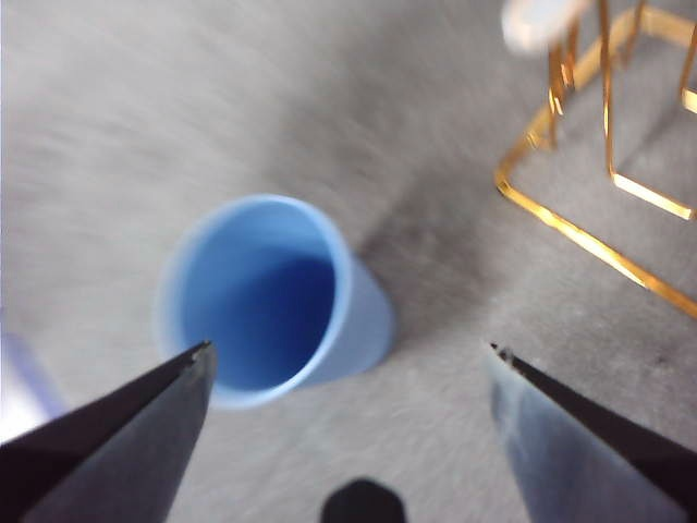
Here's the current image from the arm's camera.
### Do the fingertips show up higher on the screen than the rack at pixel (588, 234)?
no

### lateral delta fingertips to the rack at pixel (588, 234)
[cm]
right 12.1 cm

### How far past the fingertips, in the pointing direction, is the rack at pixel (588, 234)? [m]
0.128 m

